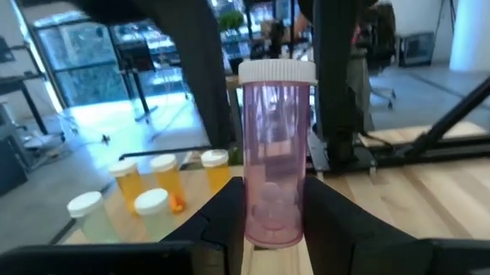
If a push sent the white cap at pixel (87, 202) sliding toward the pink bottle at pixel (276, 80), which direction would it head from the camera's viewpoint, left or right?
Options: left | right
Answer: right
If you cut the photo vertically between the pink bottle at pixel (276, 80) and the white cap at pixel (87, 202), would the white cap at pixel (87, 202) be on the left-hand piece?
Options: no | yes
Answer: yes
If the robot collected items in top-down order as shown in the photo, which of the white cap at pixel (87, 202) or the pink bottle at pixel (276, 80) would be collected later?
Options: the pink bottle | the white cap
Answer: the white cap
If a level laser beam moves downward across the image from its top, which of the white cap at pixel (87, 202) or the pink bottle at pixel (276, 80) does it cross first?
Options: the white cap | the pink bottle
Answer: the pink bottle
